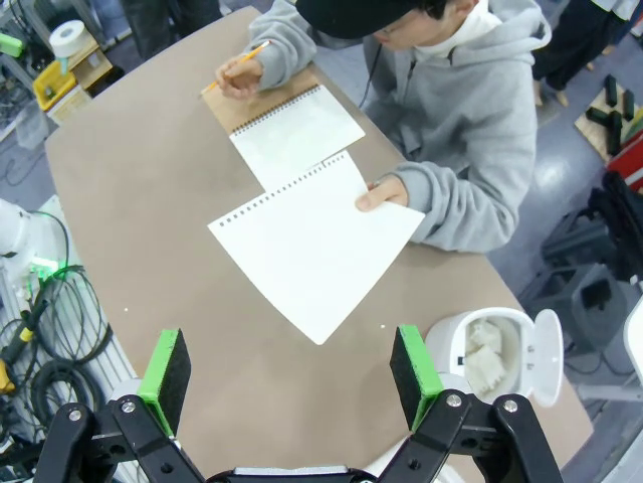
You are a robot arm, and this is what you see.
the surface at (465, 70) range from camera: 0.499 m
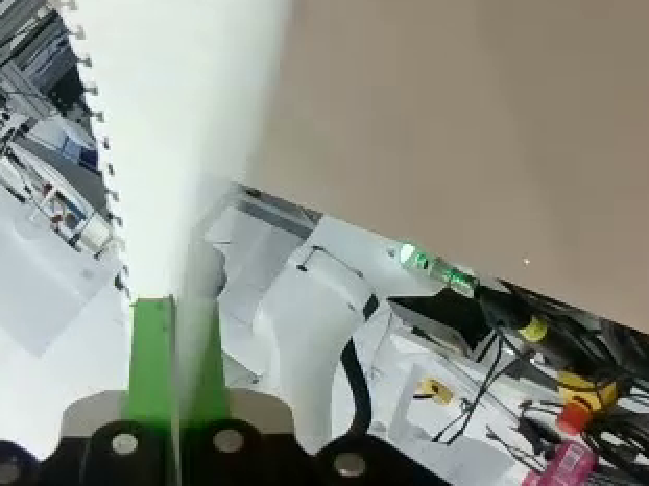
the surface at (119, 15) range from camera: 0.173 m
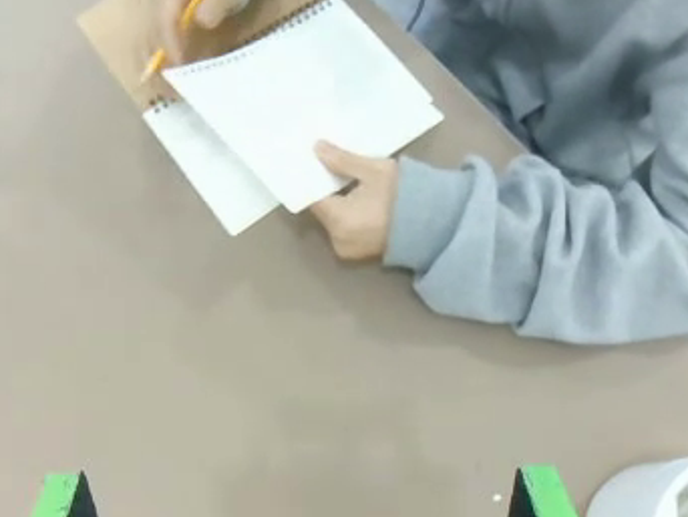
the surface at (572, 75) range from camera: 0.650 m
